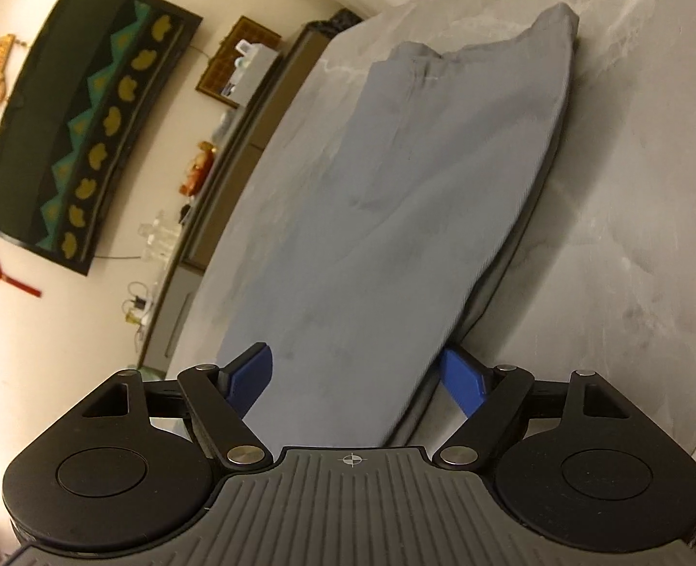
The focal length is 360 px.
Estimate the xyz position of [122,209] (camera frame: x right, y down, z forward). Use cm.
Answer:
(-119.7, -37.5, 161.5)

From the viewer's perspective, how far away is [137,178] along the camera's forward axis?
5.204ft

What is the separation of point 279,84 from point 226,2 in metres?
0.69

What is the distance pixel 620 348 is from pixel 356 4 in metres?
1.90

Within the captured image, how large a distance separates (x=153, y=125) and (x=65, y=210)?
0.64m

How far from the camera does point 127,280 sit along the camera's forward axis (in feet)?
5.81

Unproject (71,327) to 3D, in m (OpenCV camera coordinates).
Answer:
(-1.689, 0.293, 1.718)

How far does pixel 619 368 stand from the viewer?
0.09 m

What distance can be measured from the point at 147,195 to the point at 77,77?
76.3 cm

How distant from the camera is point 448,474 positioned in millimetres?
56

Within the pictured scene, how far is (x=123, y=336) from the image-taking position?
1877 millimetres

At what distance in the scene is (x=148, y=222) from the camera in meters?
1.70

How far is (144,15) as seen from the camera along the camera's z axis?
1153mm

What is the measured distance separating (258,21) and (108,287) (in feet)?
5.50

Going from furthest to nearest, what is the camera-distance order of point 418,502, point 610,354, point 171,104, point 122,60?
point 171,104 → point 122,60 → point 610,354 → point 418,502

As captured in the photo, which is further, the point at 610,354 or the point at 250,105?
the point at 250,105

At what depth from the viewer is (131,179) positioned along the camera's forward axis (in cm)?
157.7

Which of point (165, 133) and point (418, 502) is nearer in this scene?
point (418, 502)

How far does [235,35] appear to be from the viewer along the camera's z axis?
4.720ft

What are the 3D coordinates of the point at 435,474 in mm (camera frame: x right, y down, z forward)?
(15, 34, 56)

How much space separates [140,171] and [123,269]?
0.56 metres

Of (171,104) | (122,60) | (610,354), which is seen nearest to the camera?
(610,354)

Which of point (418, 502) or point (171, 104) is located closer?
point (418, 502)
